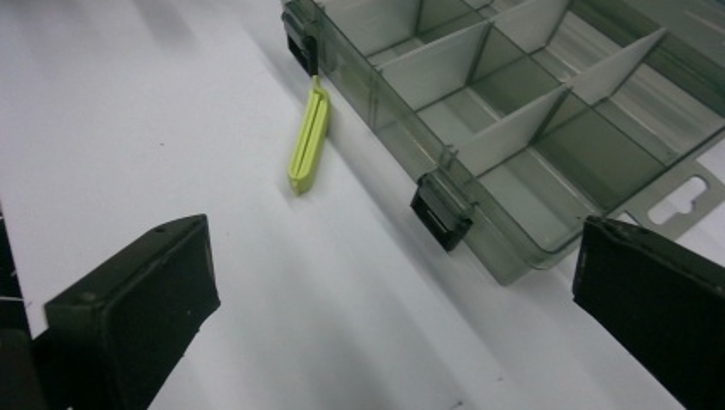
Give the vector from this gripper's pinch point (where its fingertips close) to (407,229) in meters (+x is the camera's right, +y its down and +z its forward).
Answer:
(0.012, 0.005, 0.054)

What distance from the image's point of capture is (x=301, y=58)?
0.201 m

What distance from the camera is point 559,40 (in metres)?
0.216

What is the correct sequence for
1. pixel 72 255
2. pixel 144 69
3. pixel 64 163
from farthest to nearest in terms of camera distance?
pixel 144 69 → pixel 64 163 → pixel 72 255

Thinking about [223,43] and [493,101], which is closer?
[493,101]

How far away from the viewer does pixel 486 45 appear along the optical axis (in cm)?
17.9

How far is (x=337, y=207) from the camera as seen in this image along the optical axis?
0.171 meters

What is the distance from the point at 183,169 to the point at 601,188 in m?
0.192

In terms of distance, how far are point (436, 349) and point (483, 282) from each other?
3.4 cm

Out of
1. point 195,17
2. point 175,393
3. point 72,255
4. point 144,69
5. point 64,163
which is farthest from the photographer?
point 195,17

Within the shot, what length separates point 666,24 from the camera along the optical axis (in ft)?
0.558

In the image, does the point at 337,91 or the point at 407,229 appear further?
the point at 337,91

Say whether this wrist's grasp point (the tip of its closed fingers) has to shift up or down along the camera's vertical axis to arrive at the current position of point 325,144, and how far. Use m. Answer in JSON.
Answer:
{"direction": "up", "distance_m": 0.037}

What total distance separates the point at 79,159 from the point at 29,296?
0.219 feet

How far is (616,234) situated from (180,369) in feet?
0.478

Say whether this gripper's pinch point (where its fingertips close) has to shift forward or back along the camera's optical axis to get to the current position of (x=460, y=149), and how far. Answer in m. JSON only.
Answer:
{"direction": "forward", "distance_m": 0.025}

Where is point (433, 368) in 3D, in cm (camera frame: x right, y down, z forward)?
(2.7, 6.2, 14.0)

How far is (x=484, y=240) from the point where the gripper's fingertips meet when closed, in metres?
0.050

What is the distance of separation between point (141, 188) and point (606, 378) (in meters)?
0.212

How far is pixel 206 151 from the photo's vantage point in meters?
0.184

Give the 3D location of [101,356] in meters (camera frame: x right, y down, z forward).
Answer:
(-0.038, 0.022, 0.054)

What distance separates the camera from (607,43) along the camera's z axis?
0.194m

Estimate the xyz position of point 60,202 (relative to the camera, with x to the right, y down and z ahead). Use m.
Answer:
(-0.138, -0.001, 0.169)

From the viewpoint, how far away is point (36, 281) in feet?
0.498

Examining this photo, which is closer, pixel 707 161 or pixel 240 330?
pixel 240 330

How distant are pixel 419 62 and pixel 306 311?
4.65 inches

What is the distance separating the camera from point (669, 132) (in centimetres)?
19.1
